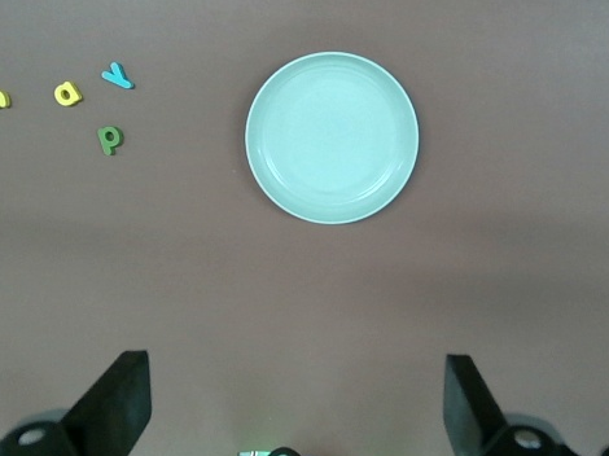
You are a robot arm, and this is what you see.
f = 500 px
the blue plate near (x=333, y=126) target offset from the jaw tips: Right by 1.3 cm; up by 7.7 cm; forward by 43.9 cm
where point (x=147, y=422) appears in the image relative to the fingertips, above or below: Below
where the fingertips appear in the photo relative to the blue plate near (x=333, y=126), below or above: Below
